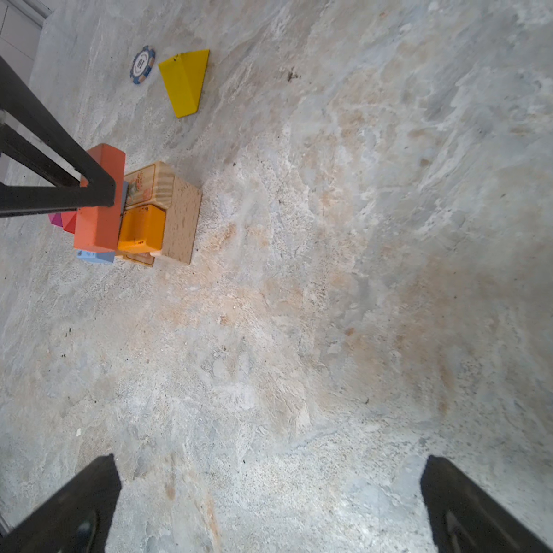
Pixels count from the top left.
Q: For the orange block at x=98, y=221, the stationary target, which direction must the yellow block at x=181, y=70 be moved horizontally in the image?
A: Left.
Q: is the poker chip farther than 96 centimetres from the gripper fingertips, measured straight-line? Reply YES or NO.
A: NO.
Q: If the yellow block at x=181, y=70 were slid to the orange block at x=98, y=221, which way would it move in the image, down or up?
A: Down.
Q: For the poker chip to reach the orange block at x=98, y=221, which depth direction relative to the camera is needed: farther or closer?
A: Closer.
